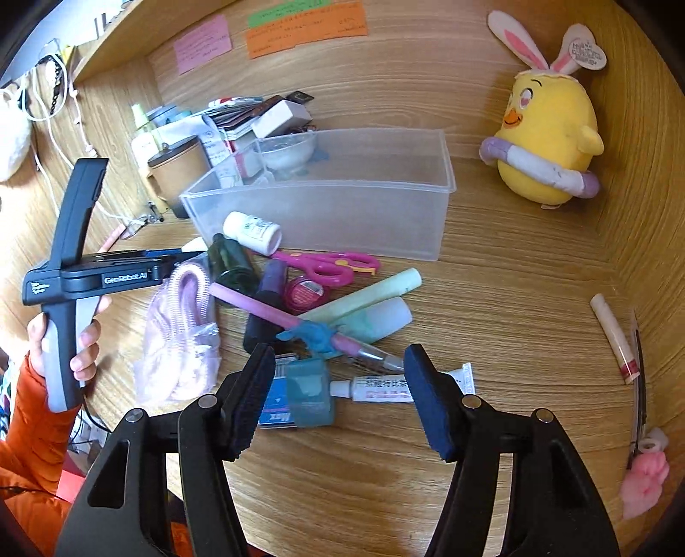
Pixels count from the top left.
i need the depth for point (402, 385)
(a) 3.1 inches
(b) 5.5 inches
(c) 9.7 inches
(b) 5.5 inches
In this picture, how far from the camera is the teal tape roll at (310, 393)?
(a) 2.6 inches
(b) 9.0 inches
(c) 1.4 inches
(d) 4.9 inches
(d) 4.9 inches
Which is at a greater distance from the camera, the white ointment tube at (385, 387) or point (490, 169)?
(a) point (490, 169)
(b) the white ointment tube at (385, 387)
(a) point (490, 169)
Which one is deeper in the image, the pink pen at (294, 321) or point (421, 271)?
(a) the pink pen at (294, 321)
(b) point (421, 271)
(b) point (421, 271)
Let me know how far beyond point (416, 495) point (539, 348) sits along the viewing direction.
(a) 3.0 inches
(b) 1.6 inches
(b) 1.6 inches
